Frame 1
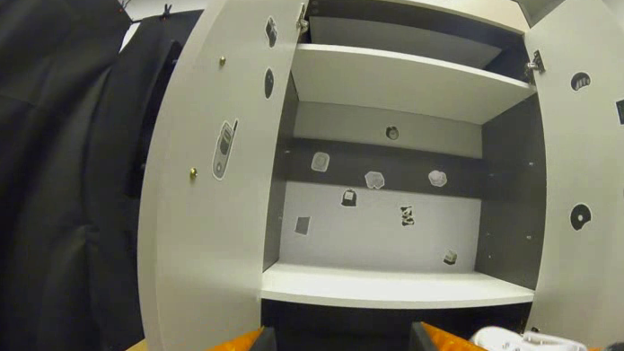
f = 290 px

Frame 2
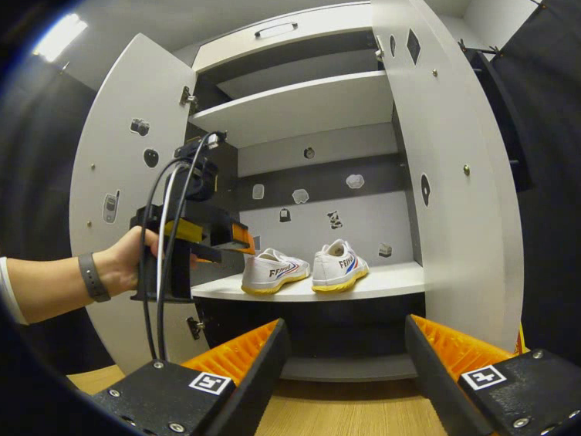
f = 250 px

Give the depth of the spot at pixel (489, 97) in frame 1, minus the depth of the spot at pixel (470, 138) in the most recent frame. 15.2 inches
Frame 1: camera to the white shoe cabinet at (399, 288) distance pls 16.5 inches
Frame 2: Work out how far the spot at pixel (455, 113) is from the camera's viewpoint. 5.1 inches
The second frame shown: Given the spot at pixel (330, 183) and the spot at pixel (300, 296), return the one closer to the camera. the spot at pixel (300, 296)
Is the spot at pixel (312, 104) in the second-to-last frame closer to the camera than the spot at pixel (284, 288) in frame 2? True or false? false
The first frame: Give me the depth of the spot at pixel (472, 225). 24.6 inches
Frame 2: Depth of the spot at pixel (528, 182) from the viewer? 21.7 inches
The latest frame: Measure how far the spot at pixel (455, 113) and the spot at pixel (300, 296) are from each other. 15.5 inches
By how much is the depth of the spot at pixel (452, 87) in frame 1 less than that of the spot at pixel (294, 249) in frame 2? 8.8 inches
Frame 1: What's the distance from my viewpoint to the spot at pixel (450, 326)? 21.7 inches
